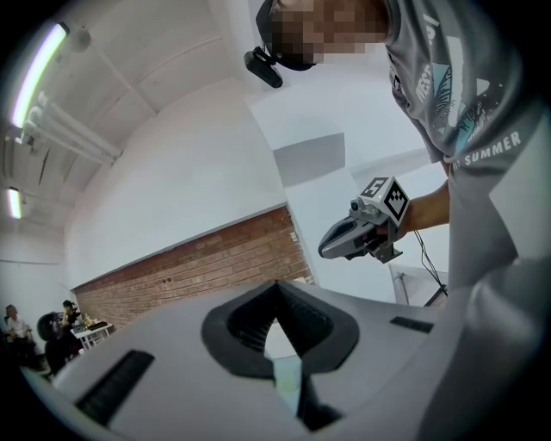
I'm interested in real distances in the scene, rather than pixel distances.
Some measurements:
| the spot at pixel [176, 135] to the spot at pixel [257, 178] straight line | 91.2 centimetres |
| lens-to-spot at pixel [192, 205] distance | 75.5 centimetres |
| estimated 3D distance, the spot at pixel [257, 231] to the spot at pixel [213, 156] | 60.3 centimetres |
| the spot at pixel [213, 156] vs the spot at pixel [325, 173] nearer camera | the spot at pixel [325, 173] |
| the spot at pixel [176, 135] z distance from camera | 86.6 centimetres |
